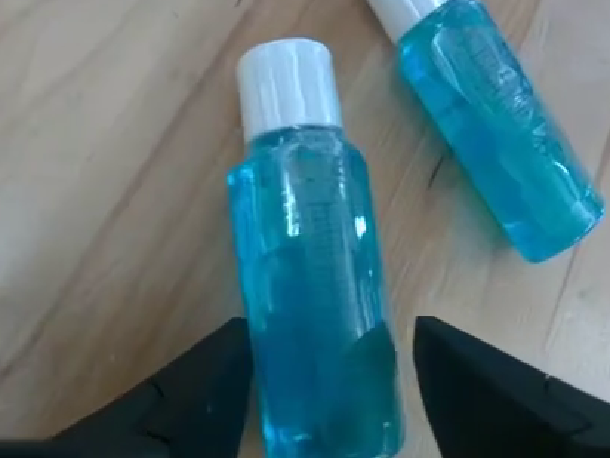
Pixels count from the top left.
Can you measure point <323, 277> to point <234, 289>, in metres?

Around 0.022 metres.

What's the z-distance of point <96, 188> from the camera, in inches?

Around 3.8 inches.

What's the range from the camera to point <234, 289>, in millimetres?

Around 104 millimetres.

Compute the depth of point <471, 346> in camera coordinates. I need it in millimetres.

Around 88 millimetres.

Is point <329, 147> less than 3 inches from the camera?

No.

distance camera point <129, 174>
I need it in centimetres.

Around 10.0 centimetres.

